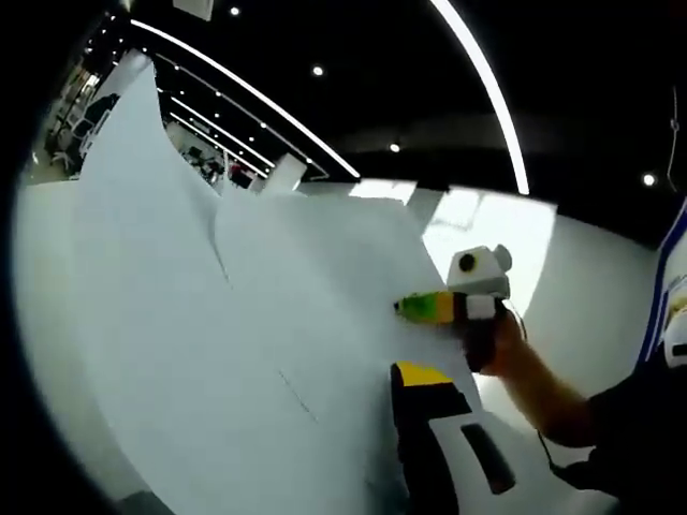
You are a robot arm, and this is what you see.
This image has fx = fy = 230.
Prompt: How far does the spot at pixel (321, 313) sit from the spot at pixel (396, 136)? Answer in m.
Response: 3.44 m

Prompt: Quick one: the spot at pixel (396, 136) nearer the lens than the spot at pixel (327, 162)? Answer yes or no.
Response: Yes

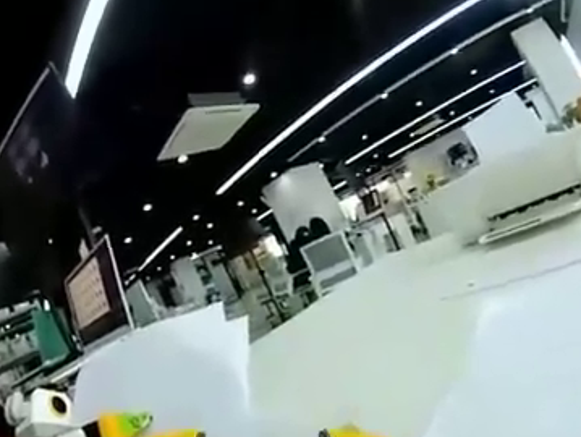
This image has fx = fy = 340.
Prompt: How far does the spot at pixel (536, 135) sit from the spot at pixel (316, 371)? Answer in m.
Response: 0.83 m

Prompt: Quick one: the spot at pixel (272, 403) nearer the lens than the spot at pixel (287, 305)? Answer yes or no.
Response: Yes

